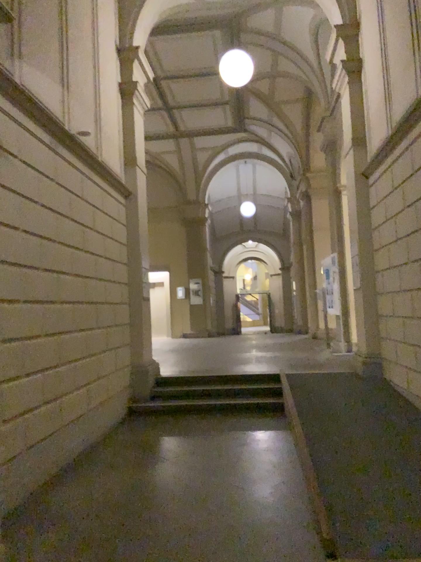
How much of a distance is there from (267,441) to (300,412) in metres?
0.50

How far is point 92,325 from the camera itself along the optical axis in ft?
16.4

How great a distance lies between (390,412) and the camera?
443 cm

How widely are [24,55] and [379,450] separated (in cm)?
432

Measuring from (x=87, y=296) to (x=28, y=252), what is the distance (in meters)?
1.28

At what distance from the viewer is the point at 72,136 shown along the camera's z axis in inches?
186

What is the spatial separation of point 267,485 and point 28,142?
10.6ft

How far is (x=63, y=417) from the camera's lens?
4.18 metres

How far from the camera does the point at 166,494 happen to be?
336cm

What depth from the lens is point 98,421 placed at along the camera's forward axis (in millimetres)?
4992

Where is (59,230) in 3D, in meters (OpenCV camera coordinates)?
(-1.36, -0.40, 4.25)

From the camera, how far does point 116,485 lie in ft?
11.7

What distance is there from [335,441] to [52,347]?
2.52 m

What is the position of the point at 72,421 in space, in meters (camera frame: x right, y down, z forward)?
(-1.28, 1.37, 4.37)

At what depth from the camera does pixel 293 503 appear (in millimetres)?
3139

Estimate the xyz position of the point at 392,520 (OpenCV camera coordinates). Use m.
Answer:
(1.06, 1.43, 2.72)

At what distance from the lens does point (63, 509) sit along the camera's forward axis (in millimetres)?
3174
